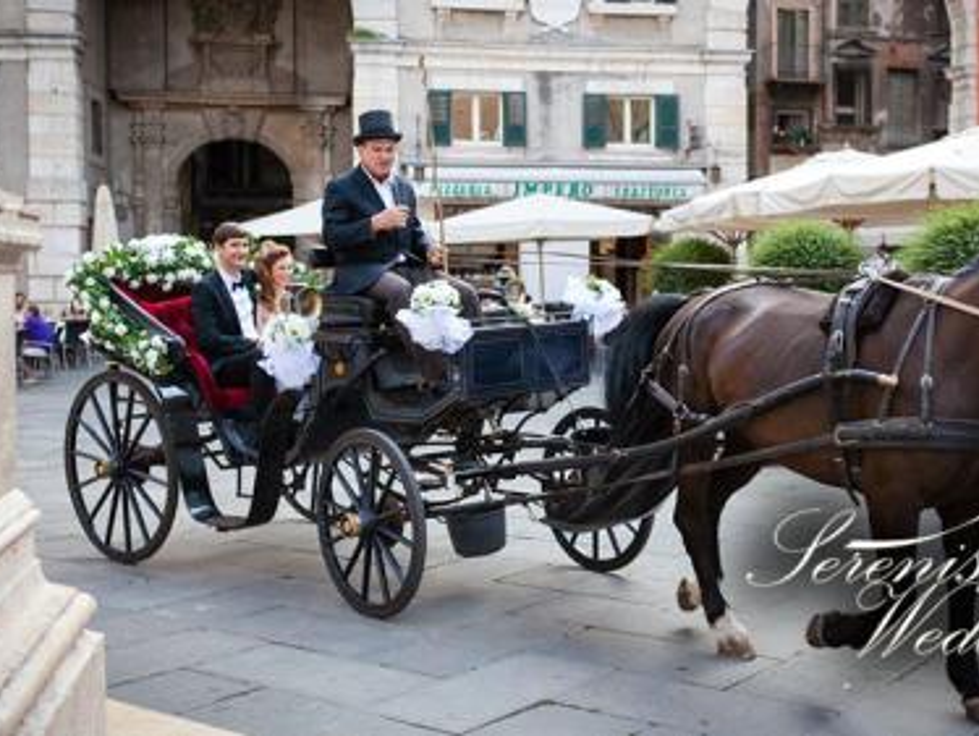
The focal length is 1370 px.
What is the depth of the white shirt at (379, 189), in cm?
653.9
